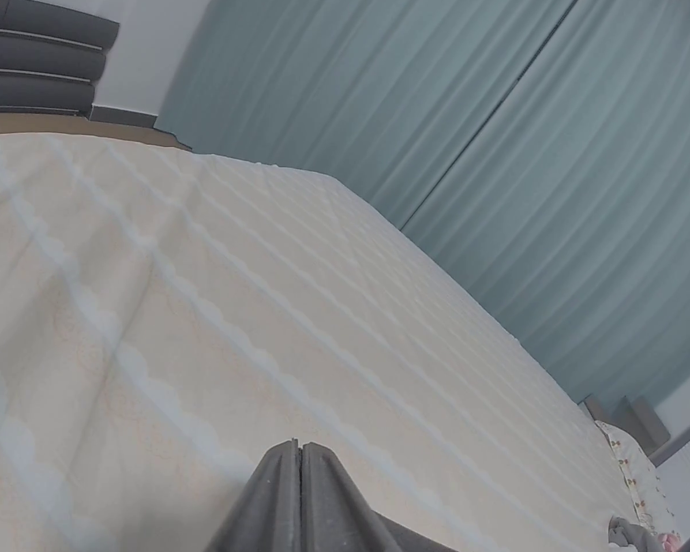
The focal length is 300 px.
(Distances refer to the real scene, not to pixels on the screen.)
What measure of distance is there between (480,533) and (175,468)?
26.0 cm

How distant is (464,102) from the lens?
3.853 ft

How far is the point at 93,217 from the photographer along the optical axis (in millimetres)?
203

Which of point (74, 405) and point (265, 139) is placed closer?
point (74, 405)

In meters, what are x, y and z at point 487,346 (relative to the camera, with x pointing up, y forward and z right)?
(-0.159, 0.670, 0.336)

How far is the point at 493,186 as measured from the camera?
1211 millimetres

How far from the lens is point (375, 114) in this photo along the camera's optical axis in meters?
1.300

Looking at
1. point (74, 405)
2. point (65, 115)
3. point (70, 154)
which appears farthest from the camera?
point (65, 115)

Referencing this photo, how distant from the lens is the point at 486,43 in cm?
108.0

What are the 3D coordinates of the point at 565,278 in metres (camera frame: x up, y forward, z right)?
(0.003, 1.191, 0.973)

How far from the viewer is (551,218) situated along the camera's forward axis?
1162 mm

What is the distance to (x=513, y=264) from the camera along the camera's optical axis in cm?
124.7

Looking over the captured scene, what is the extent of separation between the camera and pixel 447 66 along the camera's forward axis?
1159 millimetres

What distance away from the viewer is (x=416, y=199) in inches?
51.90

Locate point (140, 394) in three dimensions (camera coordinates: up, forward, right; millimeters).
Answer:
(-63, 132, -109)

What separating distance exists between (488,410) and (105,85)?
7.070 ft

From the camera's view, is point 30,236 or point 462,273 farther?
point 462,273

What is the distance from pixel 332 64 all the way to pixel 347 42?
0.131m

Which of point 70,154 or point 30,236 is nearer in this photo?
point 30,236

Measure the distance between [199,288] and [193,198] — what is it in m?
0.169

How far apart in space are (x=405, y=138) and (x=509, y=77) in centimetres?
53.3

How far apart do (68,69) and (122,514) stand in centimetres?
184.8

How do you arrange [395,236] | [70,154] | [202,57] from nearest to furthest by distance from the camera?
[70,154], [395,236], [202,57]
